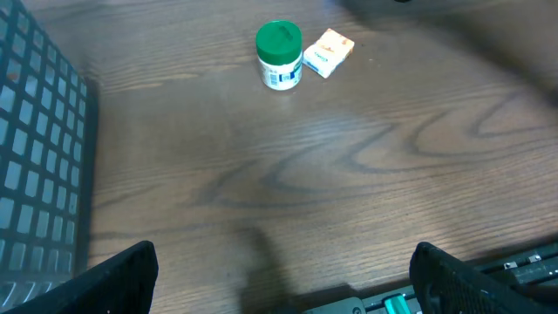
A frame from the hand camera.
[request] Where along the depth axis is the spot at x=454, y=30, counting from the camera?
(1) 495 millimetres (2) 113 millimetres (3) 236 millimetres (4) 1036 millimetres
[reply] (1) 495 millimetres
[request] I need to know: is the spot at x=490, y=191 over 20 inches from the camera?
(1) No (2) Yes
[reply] (1) No
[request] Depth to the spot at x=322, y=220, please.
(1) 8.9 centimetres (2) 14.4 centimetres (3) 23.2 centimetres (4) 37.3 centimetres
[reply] (4) 37.3 centimetres
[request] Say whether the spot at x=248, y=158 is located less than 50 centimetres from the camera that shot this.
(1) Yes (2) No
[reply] (1) Yes
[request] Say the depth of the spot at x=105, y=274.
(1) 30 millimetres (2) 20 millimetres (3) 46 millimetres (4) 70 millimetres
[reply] (4) 70 millimetres
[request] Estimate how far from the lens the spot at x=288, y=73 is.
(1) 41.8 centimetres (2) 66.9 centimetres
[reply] (1) 41.8 centimetres
